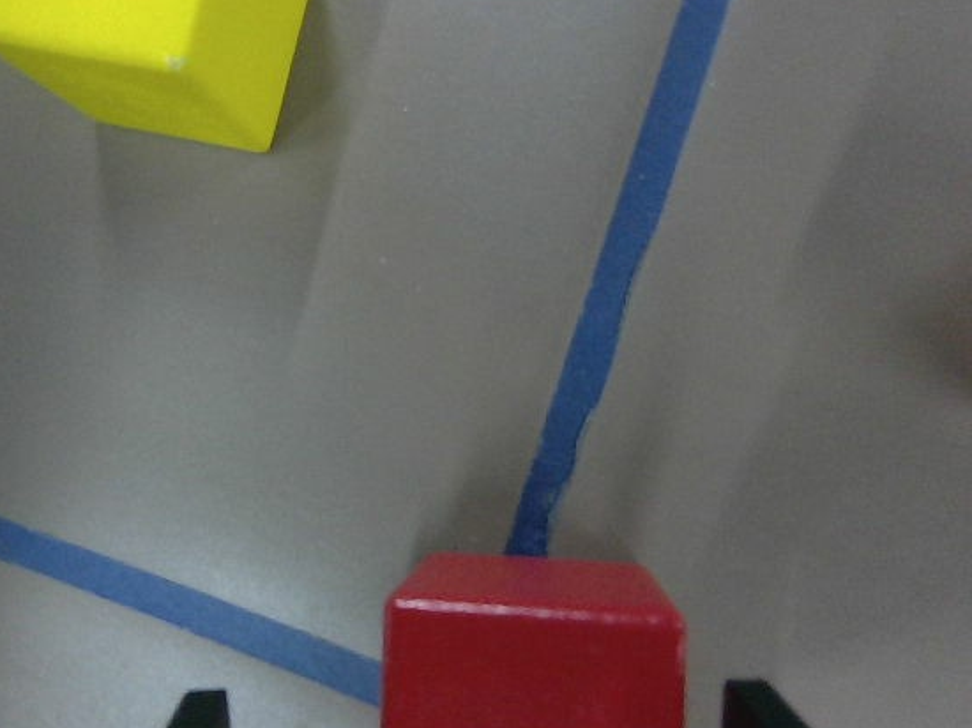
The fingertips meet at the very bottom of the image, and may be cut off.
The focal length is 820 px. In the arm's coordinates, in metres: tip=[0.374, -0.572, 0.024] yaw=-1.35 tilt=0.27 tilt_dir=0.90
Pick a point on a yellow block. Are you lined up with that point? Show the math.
Yellow block: at (188, 62)
Spot straight below the gripper: (470, 704)
Offset right in the picture ~ -0.045 m
Offset up in the picture ~ 0.120 m
Picture right, in the arm's axes = (cos(yaw), sin(yaw)) = (cos(-1.35), sin(-1.35)) = (0.219, -0.976)
Picture up, in the arm's axes = (-sin(yaw), cos(yaw)) = (0.976, 0.219)
Move = offset right * picture right + offset up * picture up = -0.045 * (0.219, -0.976) + 0.120 * (0.976, 0.219) = (0.107, 0.070) m
Target = tip + move = (0.374, -0.572) + (0.107, 0.070) = (0.481, -0.502) m
Length of the move = sqrt(0.107**2 + 0.070**2) = 0.128 m
Lined up (within 0.02 m)? 0.128 >= 0.02, so no
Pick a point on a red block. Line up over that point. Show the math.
Red block: at (534, 672)
Spot straight below the gripper: (470, 704)
Offset right in the picture ~ 0.014 m
Offset up in the picture ~ 0.011 m
Picture right, in the arm's axes = (cos(yaw), sin(yaw)) = (cos(-1.35), sin(-1.35)) = (0.219, -0.976)
Picture up, in the arm's axes = (-sin(yaw), cos(yaw)) = (0.976, 0.219)
Move = offset right * picture right + offset up * picture up = 0.014 * (0.219, -0.976) + 0.011 * (0.976, 0.219) = (0.014, -0.011) m
Target = tip + move = (0.374, -0.572) + (0.014, -0.011) = (0.388, -0.583) m
Length of the move = sqrt(0.014**2 + (-0.011)**2) = 0.018 m
Lined up before the move (within 0.02 m)? 0.018 < 0.02, so yes
